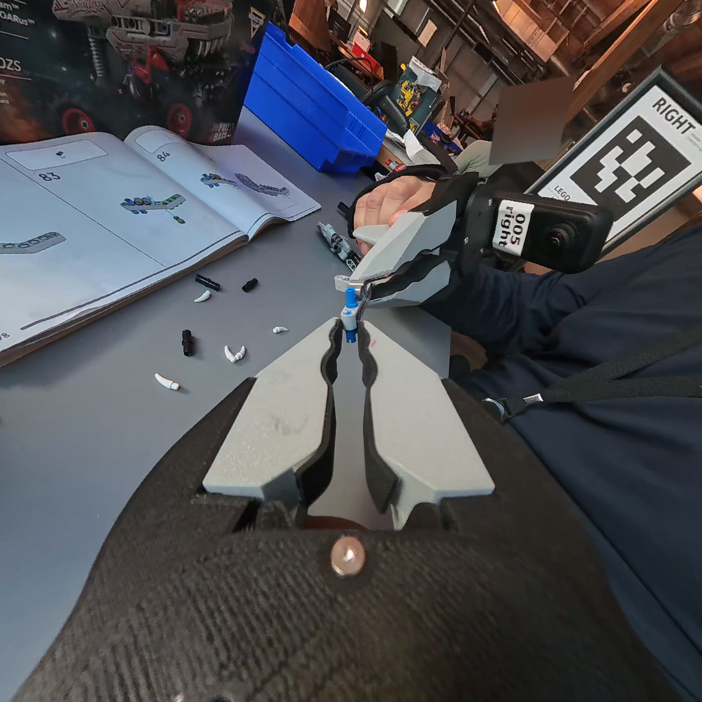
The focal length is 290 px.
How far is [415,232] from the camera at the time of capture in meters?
0.183

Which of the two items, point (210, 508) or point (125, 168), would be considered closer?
point (210, 508)

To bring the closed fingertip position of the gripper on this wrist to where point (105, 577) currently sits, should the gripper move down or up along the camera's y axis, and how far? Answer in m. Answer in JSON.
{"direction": "down", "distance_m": 0.054}

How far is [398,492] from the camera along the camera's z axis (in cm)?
7.0

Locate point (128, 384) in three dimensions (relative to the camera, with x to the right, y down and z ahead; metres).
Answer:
(-0.108, 0.016, 0.143)

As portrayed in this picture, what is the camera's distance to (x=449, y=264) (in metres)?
0.233

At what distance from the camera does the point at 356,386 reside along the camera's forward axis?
0.233 m

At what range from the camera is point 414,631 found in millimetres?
42

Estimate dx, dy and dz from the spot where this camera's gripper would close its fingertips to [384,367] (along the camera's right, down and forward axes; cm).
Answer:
(1.2, 2.1, -5.2)

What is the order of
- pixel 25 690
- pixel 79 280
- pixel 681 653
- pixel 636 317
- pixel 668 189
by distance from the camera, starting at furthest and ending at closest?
pixel 668 189 → pixel 636 317 → pixel 681 653 → pixel 79 280 → pixel 25 690

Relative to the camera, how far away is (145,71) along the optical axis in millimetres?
225

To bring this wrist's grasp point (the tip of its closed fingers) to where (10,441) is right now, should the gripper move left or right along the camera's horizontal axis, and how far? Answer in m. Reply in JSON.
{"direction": "left", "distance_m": 0.126}

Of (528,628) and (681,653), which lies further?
(681,653)

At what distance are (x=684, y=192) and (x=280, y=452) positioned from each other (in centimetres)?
98.6

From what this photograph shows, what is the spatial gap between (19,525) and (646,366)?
1.363ft

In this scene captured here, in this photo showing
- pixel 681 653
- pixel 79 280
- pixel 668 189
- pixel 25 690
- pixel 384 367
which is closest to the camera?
pixel 25 690

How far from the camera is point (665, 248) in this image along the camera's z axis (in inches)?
13.35

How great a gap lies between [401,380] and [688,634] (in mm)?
288

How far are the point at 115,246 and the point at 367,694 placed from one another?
0.230 metres

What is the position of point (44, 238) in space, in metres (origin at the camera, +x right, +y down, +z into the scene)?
(-0.165, -0.060, 0.158)

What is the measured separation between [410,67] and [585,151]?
50.7 cm

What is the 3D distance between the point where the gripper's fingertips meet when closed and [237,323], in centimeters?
9.4

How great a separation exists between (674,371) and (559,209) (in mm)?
181

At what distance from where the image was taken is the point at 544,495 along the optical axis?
63mm

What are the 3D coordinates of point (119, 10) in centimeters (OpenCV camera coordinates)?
(-14.7, -21.5, 18.6)

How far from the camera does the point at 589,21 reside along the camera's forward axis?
481.0 cm

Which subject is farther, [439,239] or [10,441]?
[439,239]
